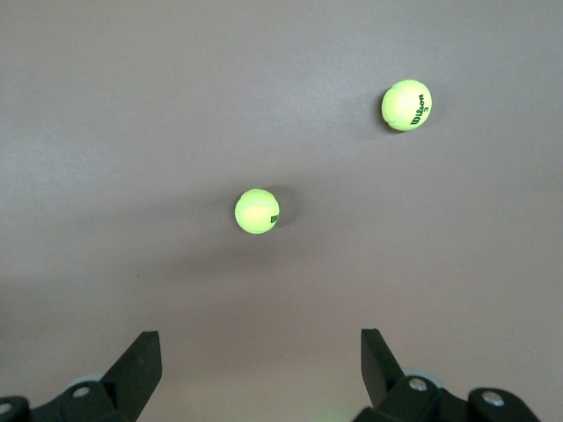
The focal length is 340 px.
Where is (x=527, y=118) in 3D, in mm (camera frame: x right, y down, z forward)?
(374, -145, 517)

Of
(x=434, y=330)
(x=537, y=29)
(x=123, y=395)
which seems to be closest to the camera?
(x=123, y=395)

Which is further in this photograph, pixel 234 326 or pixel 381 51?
pixel 234 326

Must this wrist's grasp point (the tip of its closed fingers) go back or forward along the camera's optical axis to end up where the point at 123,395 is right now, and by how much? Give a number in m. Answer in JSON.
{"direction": "back", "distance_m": 0.048}

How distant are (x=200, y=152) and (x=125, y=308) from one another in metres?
0.31

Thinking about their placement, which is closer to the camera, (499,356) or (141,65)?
(141,65)

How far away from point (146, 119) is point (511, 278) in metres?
0.66

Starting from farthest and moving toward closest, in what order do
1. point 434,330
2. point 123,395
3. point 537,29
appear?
point 434,330 > point 537,29 > point 123,395

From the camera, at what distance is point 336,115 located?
0.52 metres

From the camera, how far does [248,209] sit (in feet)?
1.64

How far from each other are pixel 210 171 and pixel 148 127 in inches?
4.64

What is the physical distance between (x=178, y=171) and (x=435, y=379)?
582 millimetres

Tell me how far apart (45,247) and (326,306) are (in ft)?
1.61

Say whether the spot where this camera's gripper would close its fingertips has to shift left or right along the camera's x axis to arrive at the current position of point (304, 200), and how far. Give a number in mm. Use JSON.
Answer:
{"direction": "right", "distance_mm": 45}

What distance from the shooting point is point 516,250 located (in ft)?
1.84

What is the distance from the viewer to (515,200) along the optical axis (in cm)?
54.5

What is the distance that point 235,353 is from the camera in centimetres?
61.0

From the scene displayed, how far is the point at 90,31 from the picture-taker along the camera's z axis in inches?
19.80

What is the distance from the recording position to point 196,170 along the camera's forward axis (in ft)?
1.78

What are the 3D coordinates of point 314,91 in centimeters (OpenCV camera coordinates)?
(4.7, -18.3, 51.6)

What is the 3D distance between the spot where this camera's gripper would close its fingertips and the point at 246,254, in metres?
0.41

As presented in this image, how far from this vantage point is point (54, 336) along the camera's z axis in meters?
0.61

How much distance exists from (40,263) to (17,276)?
5.1cm

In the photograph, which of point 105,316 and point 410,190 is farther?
point 105,316

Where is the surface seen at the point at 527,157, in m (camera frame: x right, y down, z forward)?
(0.383, -0.086, 0.529)

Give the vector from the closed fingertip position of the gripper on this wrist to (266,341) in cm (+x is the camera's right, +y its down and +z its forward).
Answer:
(-2.0, 17.0, 44.0)

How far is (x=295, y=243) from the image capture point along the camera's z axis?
1.857ft
